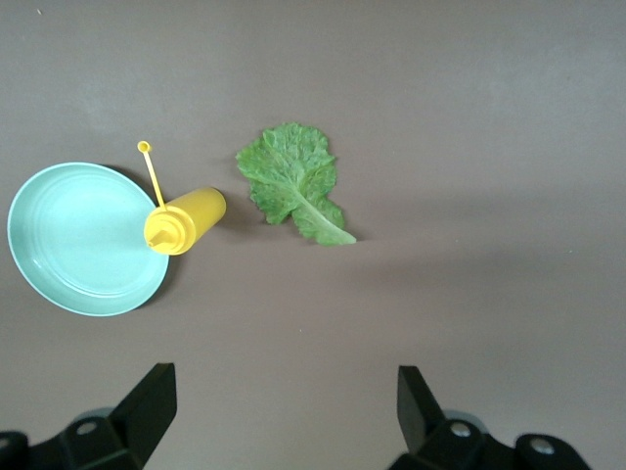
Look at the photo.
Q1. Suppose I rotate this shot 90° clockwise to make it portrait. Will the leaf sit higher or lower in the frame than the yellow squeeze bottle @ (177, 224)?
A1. lower

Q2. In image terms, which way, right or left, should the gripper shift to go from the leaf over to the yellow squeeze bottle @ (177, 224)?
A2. left

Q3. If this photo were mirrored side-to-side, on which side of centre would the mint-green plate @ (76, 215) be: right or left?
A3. right

